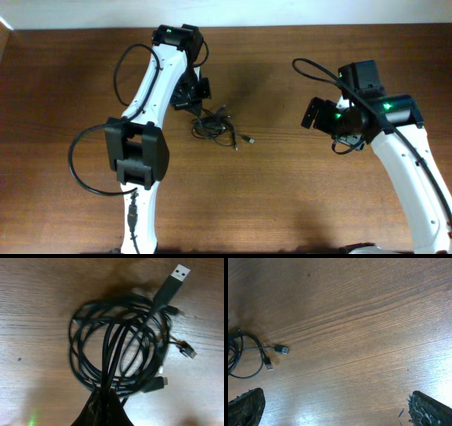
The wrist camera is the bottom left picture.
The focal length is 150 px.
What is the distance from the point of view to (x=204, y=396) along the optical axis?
326mm

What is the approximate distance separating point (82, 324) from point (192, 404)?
12.46 inches

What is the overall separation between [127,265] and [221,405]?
39.4 centimetres

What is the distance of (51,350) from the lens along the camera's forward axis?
0.659 ft

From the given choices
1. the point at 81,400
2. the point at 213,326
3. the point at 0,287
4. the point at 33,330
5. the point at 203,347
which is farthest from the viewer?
the point at 81,400

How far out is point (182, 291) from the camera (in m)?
0.171

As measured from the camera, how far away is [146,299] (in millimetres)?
167

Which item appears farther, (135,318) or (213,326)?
(213,326)

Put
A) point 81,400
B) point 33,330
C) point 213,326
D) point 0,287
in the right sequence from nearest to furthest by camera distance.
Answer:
point 0,287 < point 33,330 < point 213,326 < point 81,400

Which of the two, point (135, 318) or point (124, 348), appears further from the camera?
point (124, 348)

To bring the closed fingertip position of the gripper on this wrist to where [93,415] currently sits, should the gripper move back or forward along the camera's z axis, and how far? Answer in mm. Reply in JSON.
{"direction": "back", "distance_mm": 34}

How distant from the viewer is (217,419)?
1.355ft

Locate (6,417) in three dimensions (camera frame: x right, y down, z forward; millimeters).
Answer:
(-210, 151, 293)

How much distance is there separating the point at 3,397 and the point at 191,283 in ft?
1.072

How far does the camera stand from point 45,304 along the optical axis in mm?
160

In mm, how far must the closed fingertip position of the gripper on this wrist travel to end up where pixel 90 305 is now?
104

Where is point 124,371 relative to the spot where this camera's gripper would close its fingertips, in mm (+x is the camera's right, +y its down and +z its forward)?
(23, 11, 134)

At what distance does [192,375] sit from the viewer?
0.274 m

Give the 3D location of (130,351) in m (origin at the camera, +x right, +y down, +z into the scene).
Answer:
(0.027, 0.014, 0.219)

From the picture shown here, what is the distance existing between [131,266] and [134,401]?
0.250 metres

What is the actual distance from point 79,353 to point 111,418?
0.153 metres

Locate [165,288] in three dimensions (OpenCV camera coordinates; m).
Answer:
(0.054, -0.053, 0.153)

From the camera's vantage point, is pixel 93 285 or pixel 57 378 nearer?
pixel 93 285

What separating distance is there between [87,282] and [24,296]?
6.6cm

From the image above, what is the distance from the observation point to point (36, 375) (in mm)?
227

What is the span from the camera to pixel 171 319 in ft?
0.629

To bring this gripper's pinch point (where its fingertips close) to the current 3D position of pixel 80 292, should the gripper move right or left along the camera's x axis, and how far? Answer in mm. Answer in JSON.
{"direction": "left", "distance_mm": 29}
